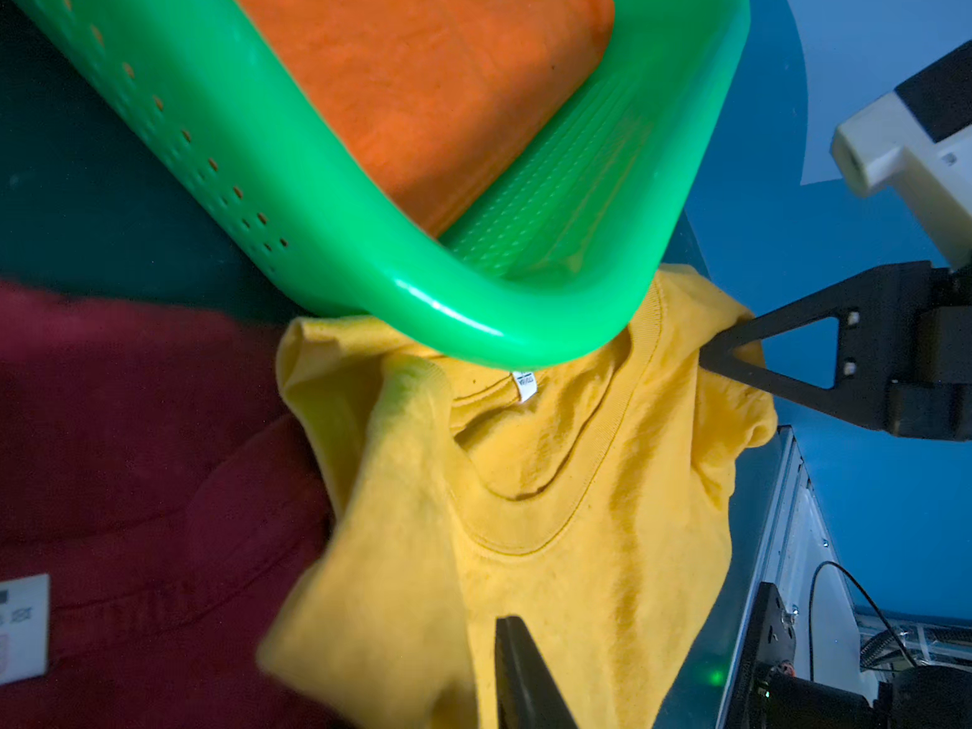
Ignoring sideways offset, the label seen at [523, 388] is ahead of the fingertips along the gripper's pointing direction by 9.8 cm.
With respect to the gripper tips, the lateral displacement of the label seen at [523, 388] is 2.9 cm to the right.
